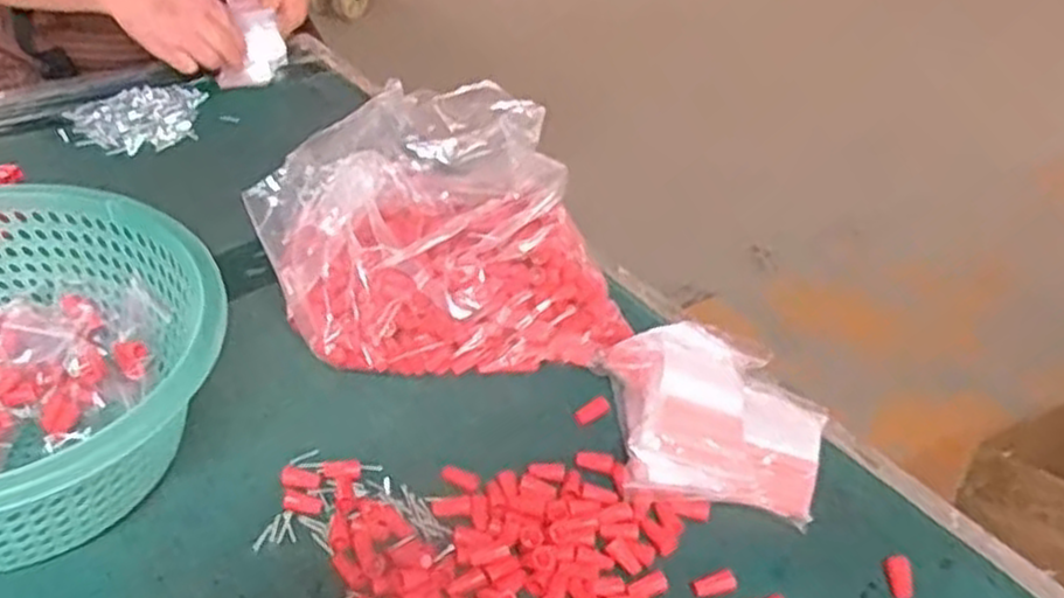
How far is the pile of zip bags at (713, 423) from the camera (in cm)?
57.4
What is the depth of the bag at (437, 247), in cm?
65.9
